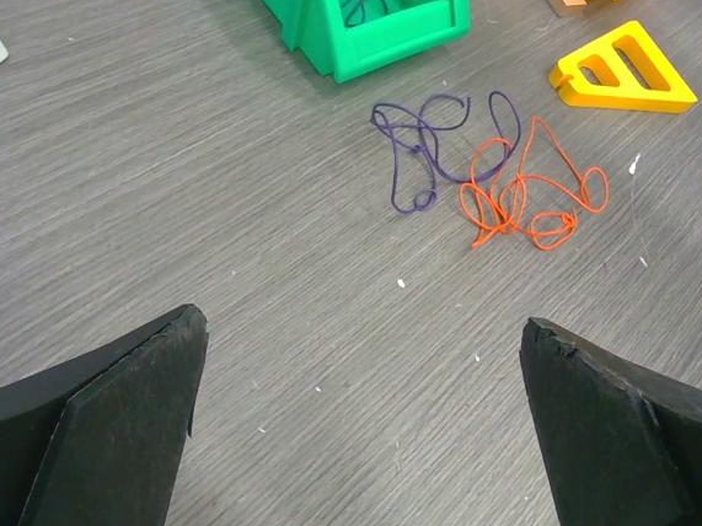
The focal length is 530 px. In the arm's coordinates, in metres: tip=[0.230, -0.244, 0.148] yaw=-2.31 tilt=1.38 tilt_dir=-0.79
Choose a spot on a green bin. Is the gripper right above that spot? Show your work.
Green bin: at (394, 35)
Spot straight below the gripper: (297, 428)
Error right in the image ≈ 0.041 m
Error up in the image ≈ 0.244 m
Image right, in the arm's axes = (cos(yaw), sin(yaw)) = (cos(-2.31), sin(-2.31)) = (-0.674, -0.739)
Image up, in the arm's axes = (-sin(yaw), cos(yaw)) = (0.739, -0.674)
Move = error right × image right + error up × image up = 0.041 × (-0.674, -0.739) + 0.244 × (0.739, -0.674) = (0.153, -0.195) m
New position = tip + move = (0.230, -0.244) + (0.153, -0.195) = (0.383, -0.439) m
Length of the move = √(0.153² + (-0.195)²) = 0.248 m
Lined up (within 0.02 m)? 0.248 ≥ 0.02, so no
